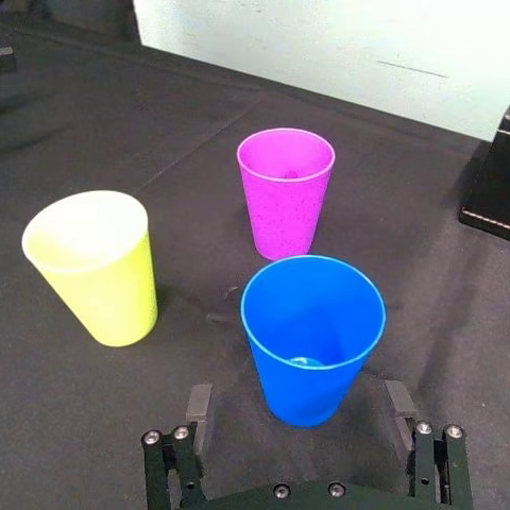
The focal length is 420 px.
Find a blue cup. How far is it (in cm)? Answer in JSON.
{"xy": [313, 312], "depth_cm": 23.4}
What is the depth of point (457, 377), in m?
0.253
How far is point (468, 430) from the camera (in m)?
0.231
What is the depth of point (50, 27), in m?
0.681
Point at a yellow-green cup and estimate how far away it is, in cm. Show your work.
Position in the image: (87, 241)
Edge pixels: (59, 201), (156, 317)
Apparent size = √((156 − 59)² + (317 − 201)²) = 151 px
True size ≈ 9.1 cm
Distance = focal length × true size ÷ apparent size = 420 × 9.1 ÷ 151 = 25.3 cm
